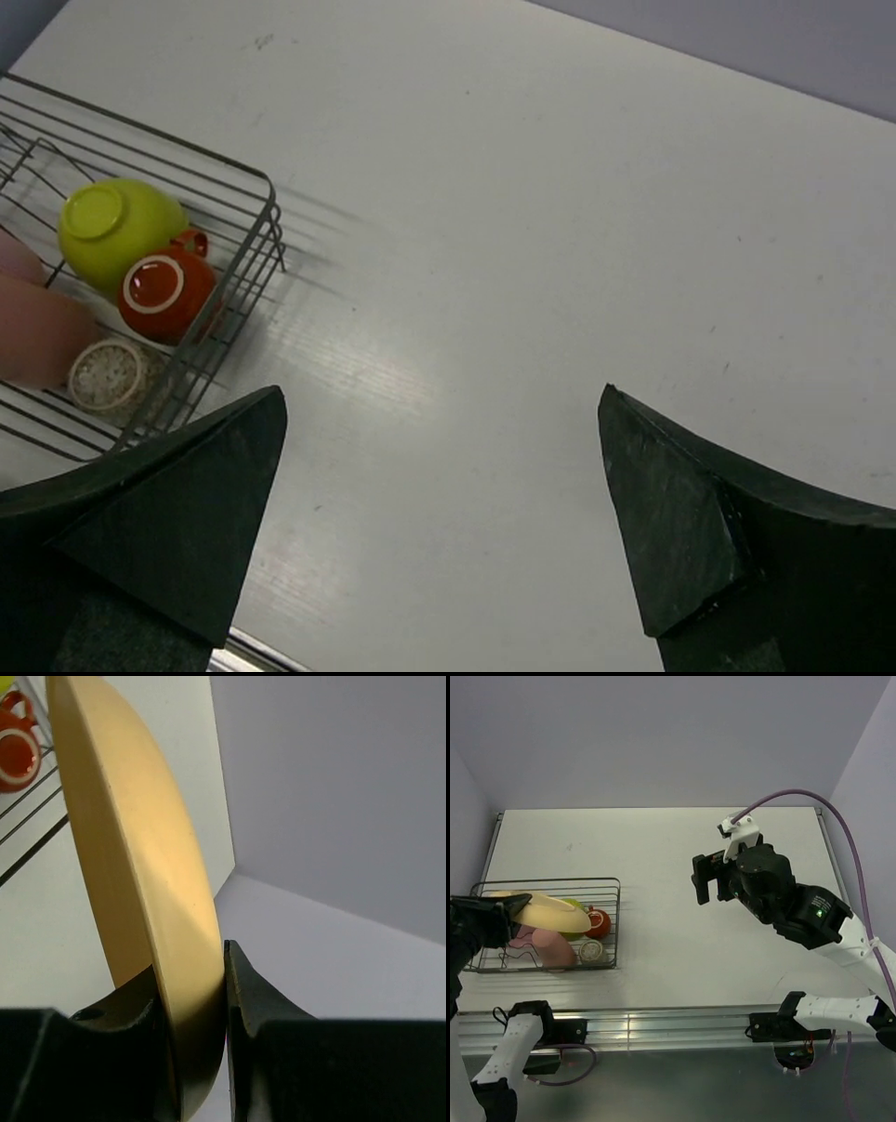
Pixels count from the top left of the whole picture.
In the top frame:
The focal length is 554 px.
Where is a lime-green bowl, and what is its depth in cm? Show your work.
Location: (119, 226)
Edges: (72, 268), (154, 186)
Apparent span = √((154 - 72)² + (268 - 186)²) = 116 px
Physical span ≈ 9.9 cm
Distance = focal length × physical span / apparent span = 554 × 9.9 / 116 = 47.3 cm
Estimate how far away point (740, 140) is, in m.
0.566
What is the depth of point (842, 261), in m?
0.522
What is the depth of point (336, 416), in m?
0.488
